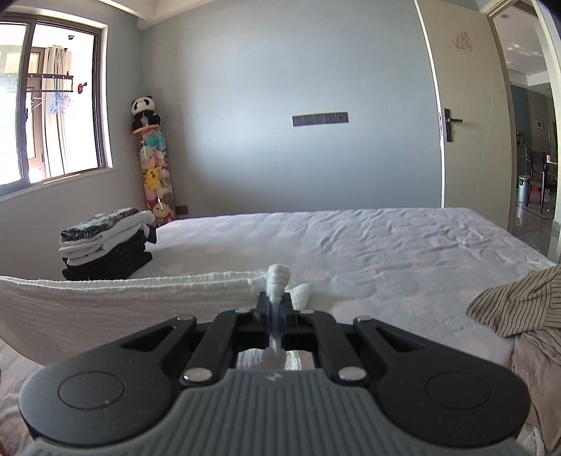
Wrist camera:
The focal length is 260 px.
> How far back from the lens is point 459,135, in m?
About 1.542 metres
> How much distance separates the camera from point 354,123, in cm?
About 183.6 centimetres
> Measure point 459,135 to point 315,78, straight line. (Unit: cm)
About 121.3 centimetres
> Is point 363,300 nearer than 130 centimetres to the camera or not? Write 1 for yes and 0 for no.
1
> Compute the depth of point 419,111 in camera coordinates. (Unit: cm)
About 163.3 centimetres
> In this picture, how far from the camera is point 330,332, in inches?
About 3.2 inches
